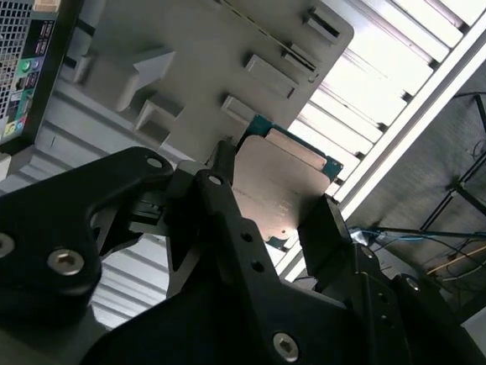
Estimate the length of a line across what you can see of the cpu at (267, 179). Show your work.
Physical size ≈ 3.9 cm
Opposite edges: (235, 159), (309, 206)
Size in pixels = sqrt((309 - 235)^2 + (206 - 159)^2) = 88 px
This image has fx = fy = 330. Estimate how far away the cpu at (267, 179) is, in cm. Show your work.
Distance = focal length * physical size / size in pixels = 330 * 3.9 / 88 = 14.6 cm
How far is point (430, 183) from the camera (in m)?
1.299
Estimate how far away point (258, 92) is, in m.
0.347
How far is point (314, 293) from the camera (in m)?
0.088
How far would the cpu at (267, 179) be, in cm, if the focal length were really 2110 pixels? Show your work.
Distance = focal length * physical size / size in pixels = 2110 * 3.9 / 88 = 93.5 cm
